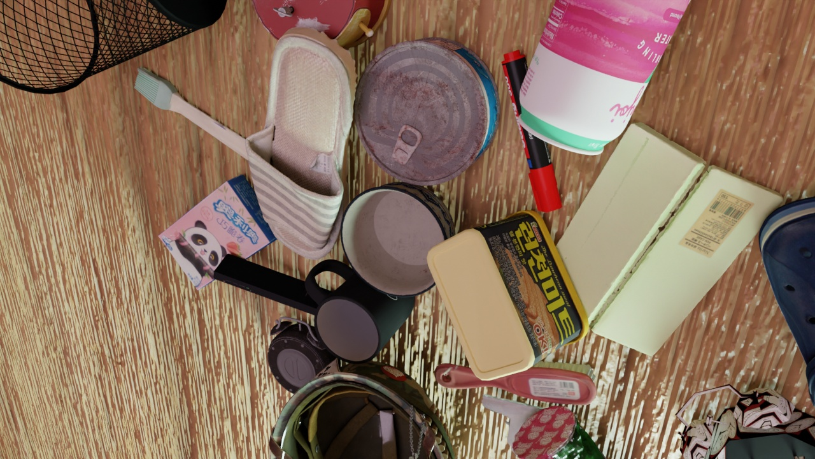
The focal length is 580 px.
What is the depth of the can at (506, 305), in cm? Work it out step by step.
Endpoints: (470, 228), (529, 368)
True size ≈ 13.7 cm
Apparent size = √((529 - 470)² + (368 - 228)²) = 152 px
Depth = focal length · true size / apparent size = 580 · 13.7 / 152 = 52.3 cm
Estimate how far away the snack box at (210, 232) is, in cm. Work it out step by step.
Endpoints: (170, 254), (256, 198)
True size ≈ 12.6 cm
Apparent size = √((256 - 170)² + (254 - 198)²) = 103 px
Depth = focal length · true size / apparent size = 580 · 12.6 / 103 = 71.0 cm
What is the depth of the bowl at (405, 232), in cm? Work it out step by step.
Endpoints: (340, 233), (455, 233)
True size ≈ 11.6 cm
Apparent size = 455 - 340 = 115 px
Depth = focal length · true size / apparent size = 580 · 11.6 / 115 = 58.5 cm
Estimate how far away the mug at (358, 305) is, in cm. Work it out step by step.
Endpoints: (304, 280), (400, 327)
True size ≈ 11.5 cm
Apparent size = √((400 - 304)² + (327 - 280)²) = 107 px
Depth = focal length · true size / apparent size = 580 · 11.5 / 107 = 62.3 cm
